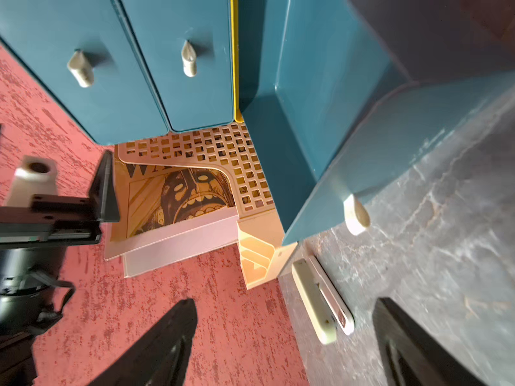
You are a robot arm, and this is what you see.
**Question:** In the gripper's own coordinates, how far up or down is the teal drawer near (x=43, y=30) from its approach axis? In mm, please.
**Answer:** Shift 112mm up.

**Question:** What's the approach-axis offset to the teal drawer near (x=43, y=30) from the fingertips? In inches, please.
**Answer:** About 4in along the axis.

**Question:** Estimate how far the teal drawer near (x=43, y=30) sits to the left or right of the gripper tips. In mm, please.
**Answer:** Estimate: 155mm to the left.

